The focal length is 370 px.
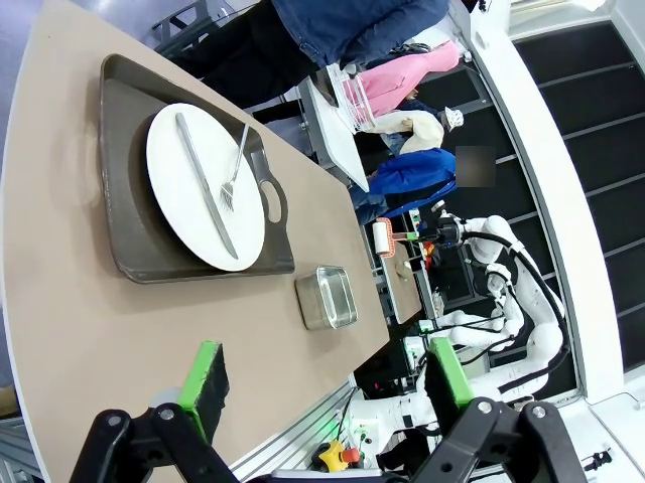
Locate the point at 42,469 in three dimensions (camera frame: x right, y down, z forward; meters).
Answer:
(-0.213, 0.170, 0.181)

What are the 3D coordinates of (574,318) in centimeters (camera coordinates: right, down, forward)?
(324.5, 91.7, 385.1)

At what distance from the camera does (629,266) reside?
355.5 cm

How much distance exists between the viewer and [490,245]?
1.134 m

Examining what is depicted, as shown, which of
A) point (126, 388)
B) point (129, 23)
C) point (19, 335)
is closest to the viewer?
point (19, 335)

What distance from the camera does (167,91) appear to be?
1.492 feet

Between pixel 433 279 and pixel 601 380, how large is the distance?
111.56 inches

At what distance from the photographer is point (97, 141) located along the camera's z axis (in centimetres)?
34.3

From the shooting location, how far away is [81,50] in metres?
0.332

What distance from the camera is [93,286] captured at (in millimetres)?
298

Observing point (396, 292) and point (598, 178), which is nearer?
point (396, 292)

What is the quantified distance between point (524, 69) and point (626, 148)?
1806 millimetres

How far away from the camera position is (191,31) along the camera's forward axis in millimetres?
1340

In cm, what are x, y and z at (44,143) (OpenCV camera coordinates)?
(-26.9, -10.1, 27.4)

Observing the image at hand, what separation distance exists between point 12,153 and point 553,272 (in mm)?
5322

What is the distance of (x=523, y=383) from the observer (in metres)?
0.899

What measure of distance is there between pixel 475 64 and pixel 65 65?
18.362 ft

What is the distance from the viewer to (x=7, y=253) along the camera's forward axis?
0.718 feet

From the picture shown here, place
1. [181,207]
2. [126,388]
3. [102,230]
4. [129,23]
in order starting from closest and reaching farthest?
[126,388]
[102,230]
[181,207]
[129,23]

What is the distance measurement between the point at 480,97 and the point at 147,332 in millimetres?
5483

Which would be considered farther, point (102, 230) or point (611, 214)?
point (611, 214)

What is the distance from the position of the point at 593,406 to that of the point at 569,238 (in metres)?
2.194

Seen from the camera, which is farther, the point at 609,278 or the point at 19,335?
the point at 609,278
